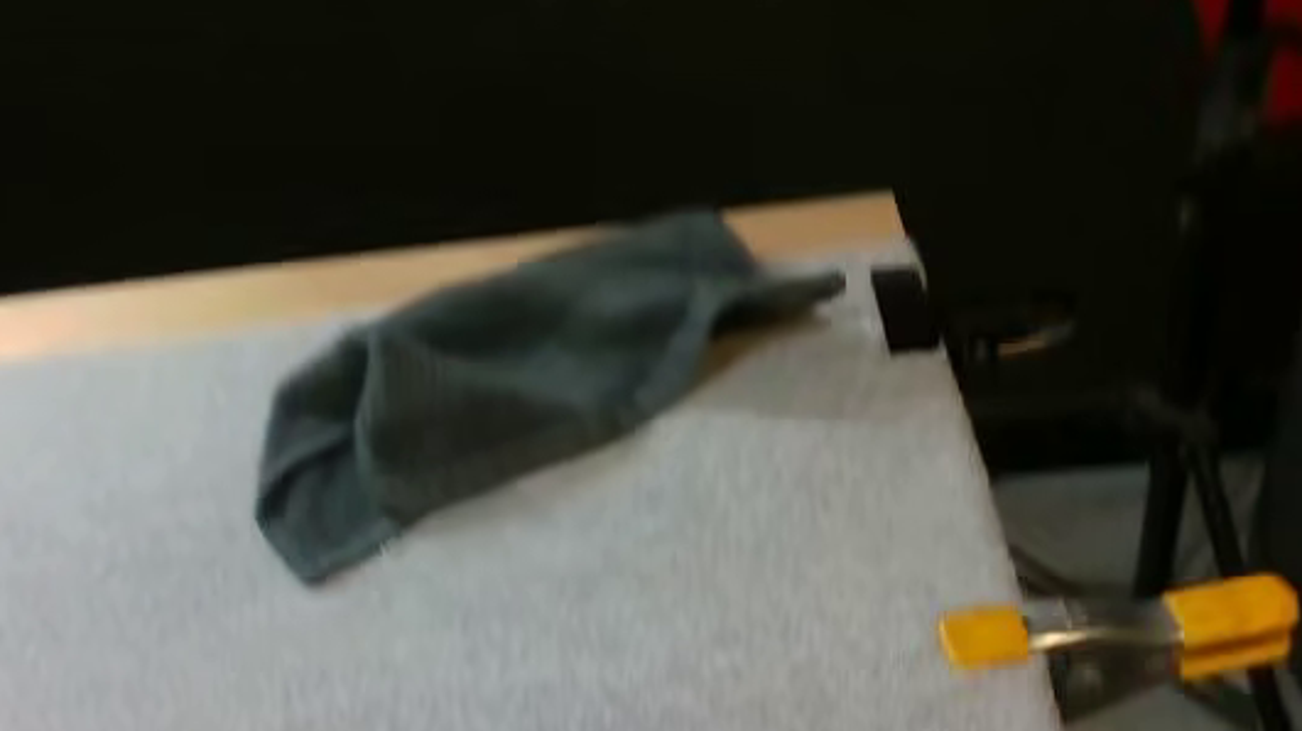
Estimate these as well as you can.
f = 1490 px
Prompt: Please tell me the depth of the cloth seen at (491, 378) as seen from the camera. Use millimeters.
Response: Roughly 689 millimeters from the viewpoint.

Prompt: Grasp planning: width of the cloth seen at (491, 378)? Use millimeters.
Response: Somewhere near 95 millimeters.

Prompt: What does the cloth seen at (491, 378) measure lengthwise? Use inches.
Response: Approximately 10.3 inches.

